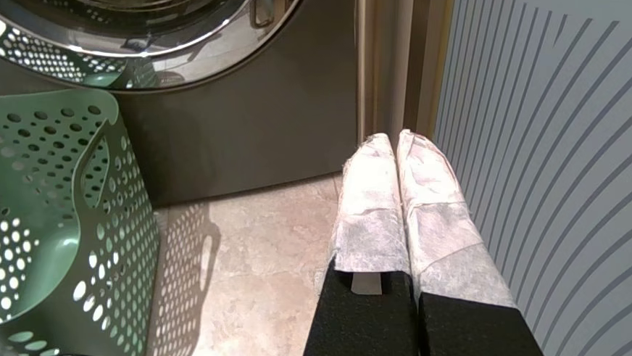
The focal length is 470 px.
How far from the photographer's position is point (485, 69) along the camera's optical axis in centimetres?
27.8

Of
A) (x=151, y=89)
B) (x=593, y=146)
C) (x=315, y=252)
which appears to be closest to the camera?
(x=593, y=146)

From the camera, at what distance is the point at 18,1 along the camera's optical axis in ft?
2.013

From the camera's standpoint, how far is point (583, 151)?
19.8cm

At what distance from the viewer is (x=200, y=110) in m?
0.769

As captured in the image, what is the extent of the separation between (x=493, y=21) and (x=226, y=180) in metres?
0.705

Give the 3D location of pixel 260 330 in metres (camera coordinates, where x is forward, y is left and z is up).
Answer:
(0.769, 0.087, -0.243)

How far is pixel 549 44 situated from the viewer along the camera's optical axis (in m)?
0.209

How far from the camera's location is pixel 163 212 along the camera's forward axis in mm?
932

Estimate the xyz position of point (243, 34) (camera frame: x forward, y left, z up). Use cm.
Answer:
(67.1, 10.2, 20.5)

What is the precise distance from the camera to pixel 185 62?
691mm

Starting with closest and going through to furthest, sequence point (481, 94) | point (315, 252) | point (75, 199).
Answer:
point (481, 94) < point (75, 199) < point (315, 252)

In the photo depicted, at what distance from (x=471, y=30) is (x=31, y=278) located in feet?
2.765

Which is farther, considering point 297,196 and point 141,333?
point 297,196

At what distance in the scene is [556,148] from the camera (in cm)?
21.9

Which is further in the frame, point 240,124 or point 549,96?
point 240,124

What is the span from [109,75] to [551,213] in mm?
642

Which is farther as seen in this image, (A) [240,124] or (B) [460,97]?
(A) [240,124]

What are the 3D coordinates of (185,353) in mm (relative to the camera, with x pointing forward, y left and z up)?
(751, 201, -271)

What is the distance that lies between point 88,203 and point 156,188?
1.048 ft

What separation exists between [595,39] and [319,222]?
73.8 cm

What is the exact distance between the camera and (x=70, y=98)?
2.355ft

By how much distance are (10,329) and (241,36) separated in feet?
1.450
